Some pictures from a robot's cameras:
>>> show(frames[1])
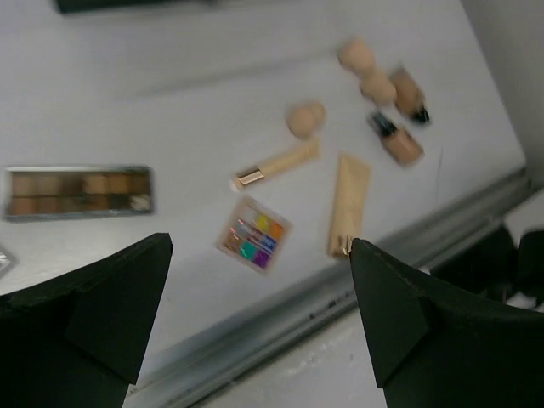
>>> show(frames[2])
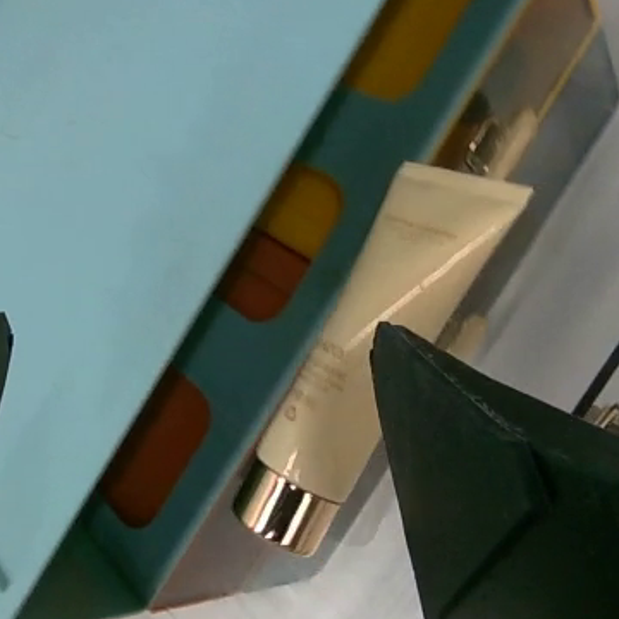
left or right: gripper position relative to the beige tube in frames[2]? left
